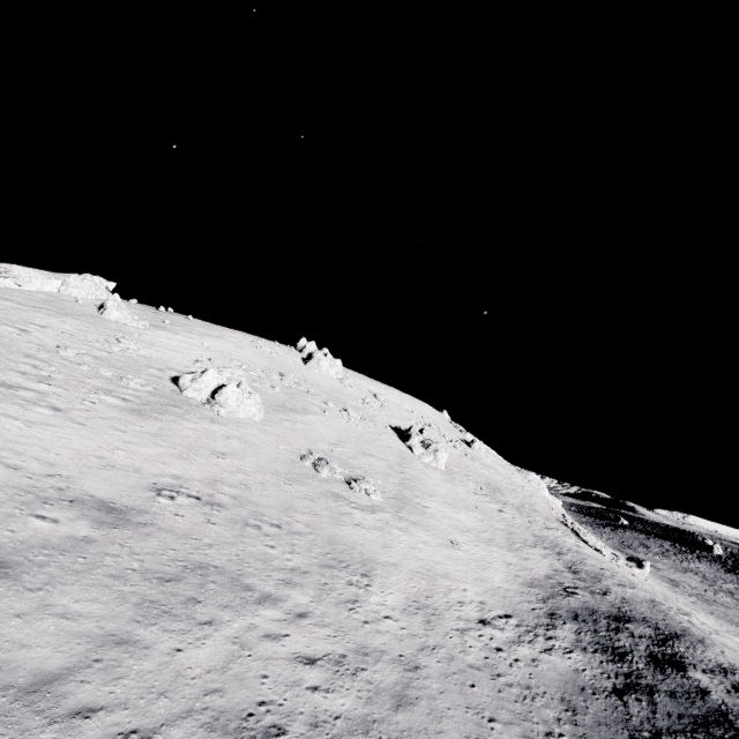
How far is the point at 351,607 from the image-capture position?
49.1ft

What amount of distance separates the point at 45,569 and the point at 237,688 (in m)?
6.52

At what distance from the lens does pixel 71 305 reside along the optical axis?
4053cm

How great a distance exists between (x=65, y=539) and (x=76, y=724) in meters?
6.21

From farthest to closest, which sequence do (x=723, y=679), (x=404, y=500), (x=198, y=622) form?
(x=404, y=500) > (x=723, y=679) > (x=198, y=622)

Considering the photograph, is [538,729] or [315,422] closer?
[538,729]

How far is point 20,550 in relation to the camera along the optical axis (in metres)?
10.9

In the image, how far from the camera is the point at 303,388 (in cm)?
4559

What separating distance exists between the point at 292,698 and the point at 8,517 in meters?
10.5

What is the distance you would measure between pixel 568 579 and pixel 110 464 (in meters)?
30.8

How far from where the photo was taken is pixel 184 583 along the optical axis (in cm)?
1240

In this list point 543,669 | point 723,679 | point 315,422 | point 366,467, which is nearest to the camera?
point 543,669

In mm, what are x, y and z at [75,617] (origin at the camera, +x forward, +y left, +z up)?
(9742, 7748, -6530)

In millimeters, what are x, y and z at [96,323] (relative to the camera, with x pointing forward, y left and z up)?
(37344, 27599, 4610)

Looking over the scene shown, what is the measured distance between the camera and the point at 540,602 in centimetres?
2245

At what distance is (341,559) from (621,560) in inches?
2109

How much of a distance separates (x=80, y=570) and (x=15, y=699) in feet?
13.0

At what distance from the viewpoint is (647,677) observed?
17250 millimetres

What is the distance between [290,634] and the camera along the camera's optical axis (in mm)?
12219

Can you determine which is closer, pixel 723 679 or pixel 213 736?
pixel 213 736

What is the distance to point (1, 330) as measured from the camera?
26.6 m

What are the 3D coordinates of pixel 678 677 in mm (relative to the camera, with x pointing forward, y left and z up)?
(17750, -14838, -14782)

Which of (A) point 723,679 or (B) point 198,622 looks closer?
(B) point 198,622
